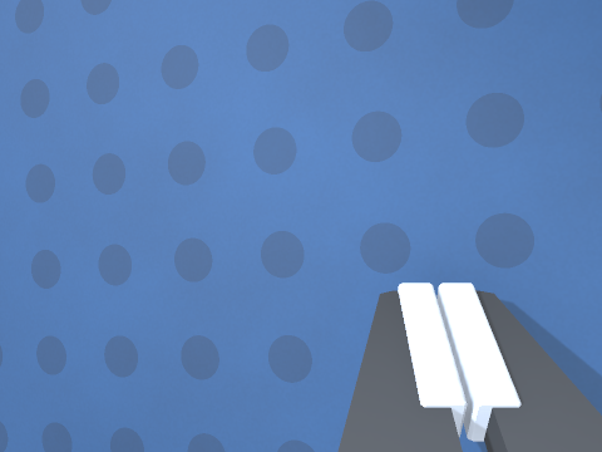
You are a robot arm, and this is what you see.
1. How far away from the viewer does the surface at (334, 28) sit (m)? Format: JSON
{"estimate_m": 0.106}
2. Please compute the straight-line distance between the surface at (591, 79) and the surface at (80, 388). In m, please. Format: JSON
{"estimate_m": 0.143}
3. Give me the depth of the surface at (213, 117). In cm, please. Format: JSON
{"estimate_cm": 11.8}
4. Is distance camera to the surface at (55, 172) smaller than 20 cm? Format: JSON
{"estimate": true}
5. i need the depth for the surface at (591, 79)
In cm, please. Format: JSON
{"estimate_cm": 8.8}
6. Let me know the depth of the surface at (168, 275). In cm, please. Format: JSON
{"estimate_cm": 12.3}
